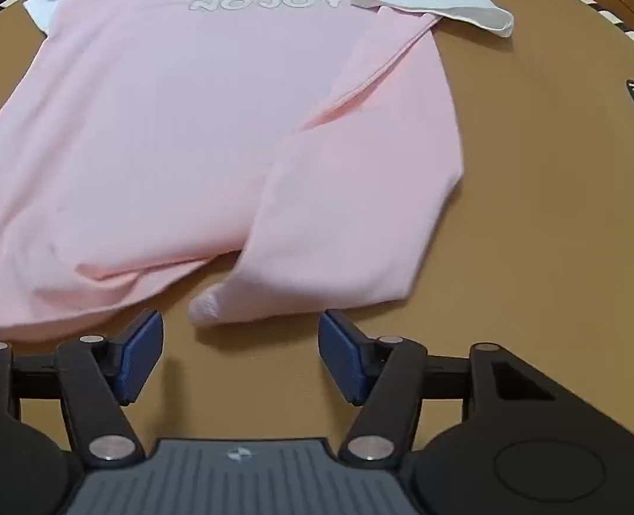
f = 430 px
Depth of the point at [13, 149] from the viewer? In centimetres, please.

26.2 centimetres

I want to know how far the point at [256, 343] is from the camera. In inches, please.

8.1 inches

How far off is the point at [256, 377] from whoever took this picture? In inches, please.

7.8 inches

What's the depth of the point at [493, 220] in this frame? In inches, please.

10.0 inches

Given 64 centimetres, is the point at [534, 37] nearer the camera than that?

yes

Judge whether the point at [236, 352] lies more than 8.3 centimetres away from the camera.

yes

